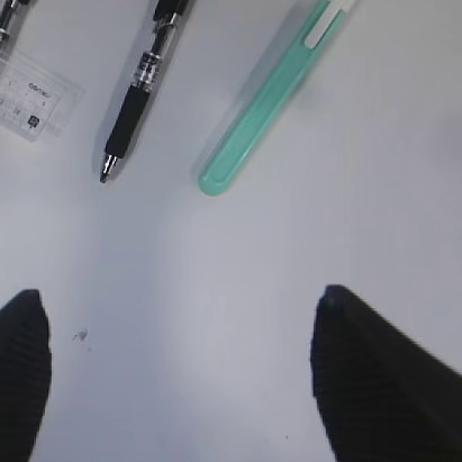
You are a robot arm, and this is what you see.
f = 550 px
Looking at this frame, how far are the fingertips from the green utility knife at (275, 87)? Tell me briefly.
The green utility knife at (275, 87) is 18.8 centimeters away.
